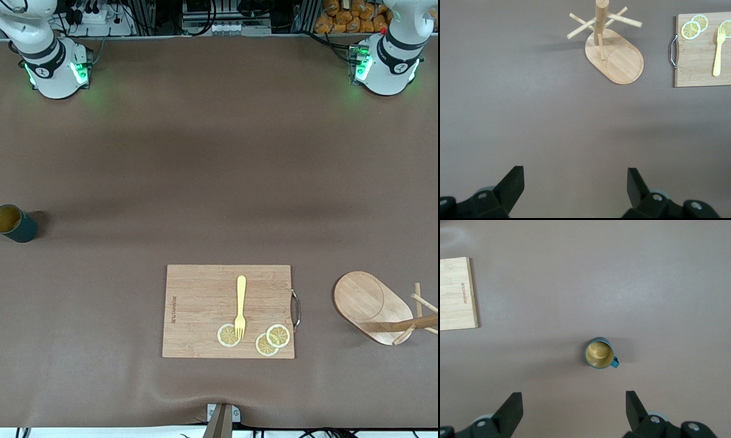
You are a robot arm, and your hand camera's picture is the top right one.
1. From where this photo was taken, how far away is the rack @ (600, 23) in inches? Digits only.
15.8
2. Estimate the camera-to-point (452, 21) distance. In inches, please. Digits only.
23.7
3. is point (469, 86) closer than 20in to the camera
no
